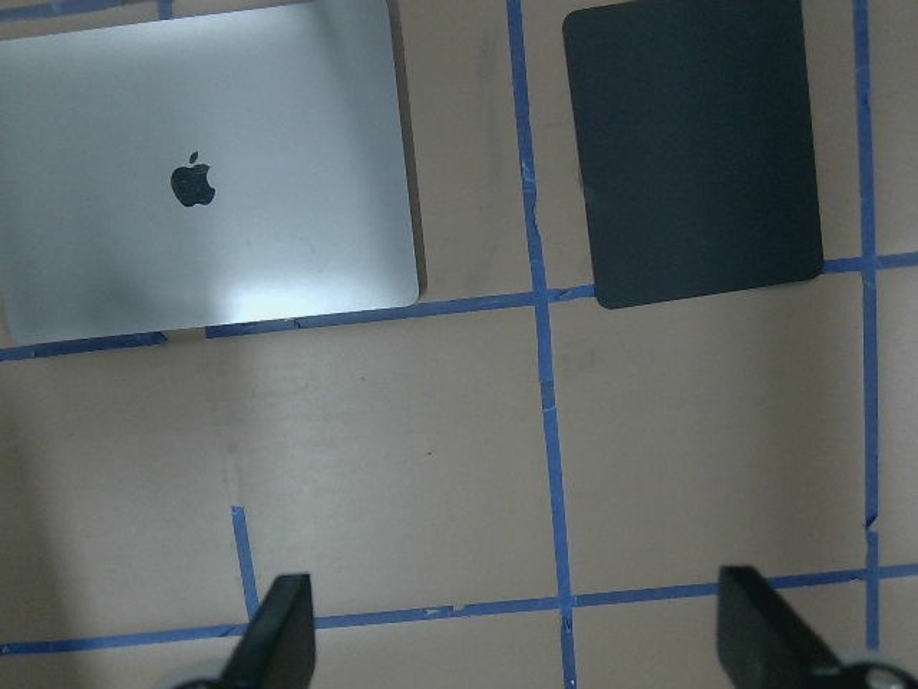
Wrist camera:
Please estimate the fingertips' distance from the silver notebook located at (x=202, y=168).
About 40.3 cm.

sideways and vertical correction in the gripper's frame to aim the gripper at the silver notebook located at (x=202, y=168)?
Left: 19.5 cm / up: 14.9 cm.

